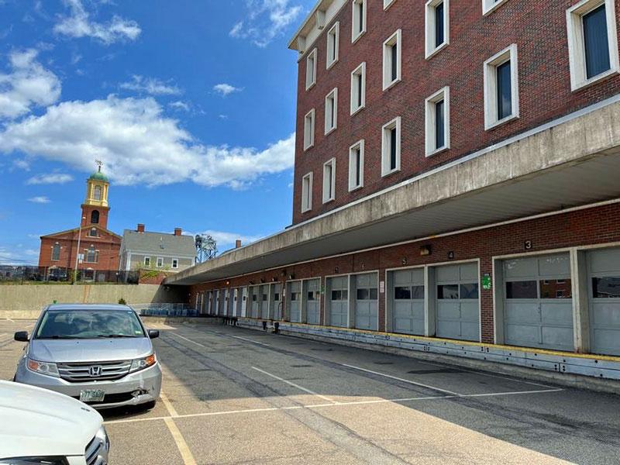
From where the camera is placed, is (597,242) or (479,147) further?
(479,147)

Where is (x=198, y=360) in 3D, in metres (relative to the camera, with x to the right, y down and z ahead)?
(-3.31, 3.82, 14.19)

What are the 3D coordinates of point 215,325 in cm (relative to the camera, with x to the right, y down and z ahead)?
(-782, 770, 3959)

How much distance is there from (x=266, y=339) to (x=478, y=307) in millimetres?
12328

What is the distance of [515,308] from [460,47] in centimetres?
909

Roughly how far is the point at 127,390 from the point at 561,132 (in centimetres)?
826

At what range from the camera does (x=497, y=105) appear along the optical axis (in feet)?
49.5

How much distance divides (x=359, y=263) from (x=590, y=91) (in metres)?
11.8

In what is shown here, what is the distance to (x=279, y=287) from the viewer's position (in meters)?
31.2

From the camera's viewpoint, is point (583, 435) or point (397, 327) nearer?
point (583, 435)

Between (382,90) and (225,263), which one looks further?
(225,263)

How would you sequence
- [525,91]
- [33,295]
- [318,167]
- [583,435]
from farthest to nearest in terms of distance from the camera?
[33,295] → [318,167] → [525,91] → [583,435]

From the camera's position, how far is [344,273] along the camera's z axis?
22.8 metres

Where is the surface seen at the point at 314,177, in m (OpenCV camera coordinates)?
(0.25, -3.20, 27.94)

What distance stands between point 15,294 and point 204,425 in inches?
2096

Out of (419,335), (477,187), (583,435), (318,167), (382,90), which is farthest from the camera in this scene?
(318,167)

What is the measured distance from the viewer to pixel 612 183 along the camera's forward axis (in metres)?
9.64

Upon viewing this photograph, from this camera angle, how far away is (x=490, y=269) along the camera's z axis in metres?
14.0

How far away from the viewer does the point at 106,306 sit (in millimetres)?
8906

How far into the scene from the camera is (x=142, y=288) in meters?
57.5

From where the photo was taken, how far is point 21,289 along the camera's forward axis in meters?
50.8

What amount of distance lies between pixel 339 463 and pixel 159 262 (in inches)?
3115

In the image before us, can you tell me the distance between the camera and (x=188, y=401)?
8273mm
